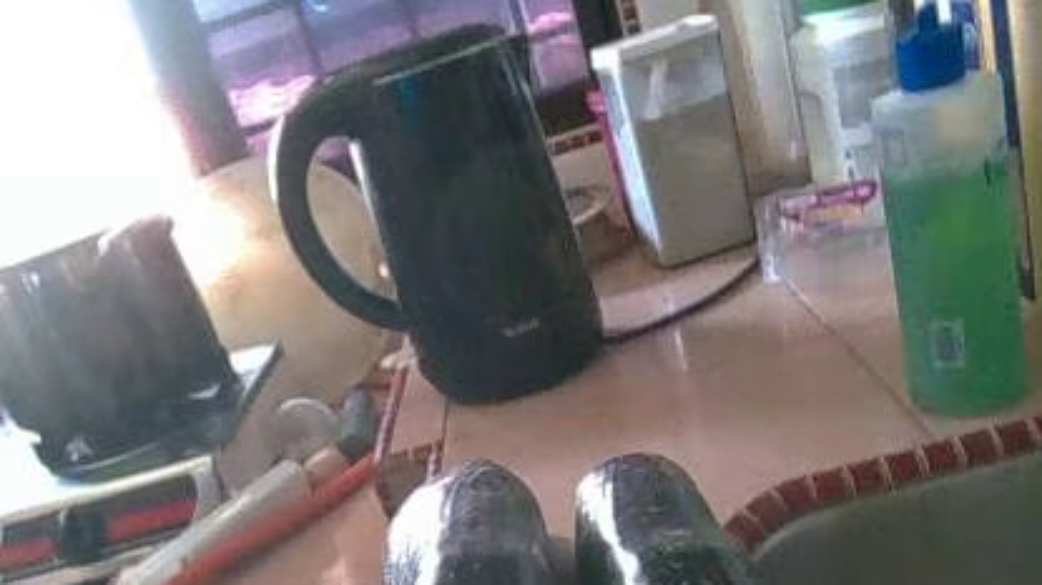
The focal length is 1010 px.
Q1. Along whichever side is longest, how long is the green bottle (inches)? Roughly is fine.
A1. Approximately 8in.

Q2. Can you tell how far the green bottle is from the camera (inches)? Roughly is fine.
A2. Approximately 19in.

